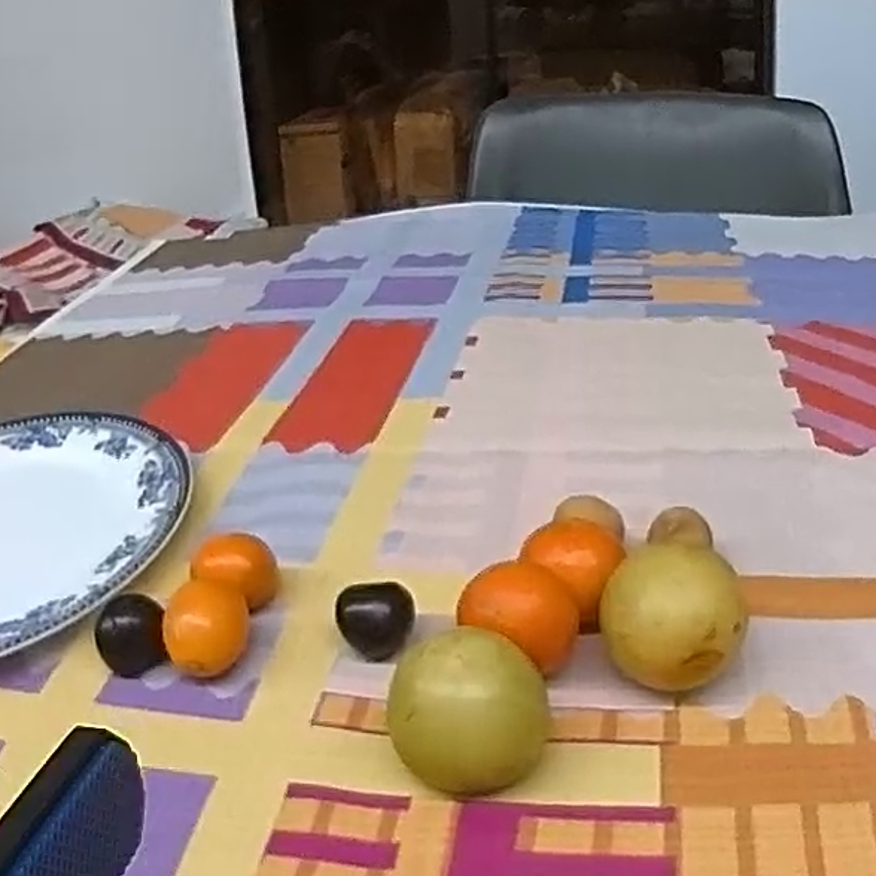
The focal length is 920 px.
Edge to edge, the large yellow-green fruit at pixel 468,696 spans 4.7 centimetres.
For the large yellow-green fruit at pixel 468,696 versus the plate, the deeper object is the plate.
